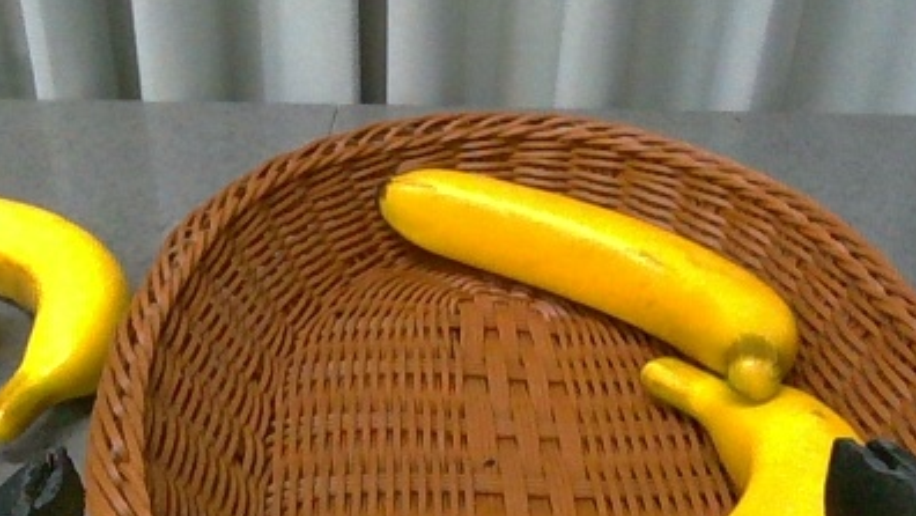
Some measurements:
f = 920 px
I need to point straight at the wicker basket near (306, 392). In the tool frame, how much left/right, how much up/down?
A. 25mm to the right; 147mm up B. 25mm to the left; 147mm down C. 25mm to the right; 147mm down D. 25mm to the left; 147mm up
B
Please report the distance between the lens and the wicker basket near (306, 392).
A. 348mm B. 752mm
A
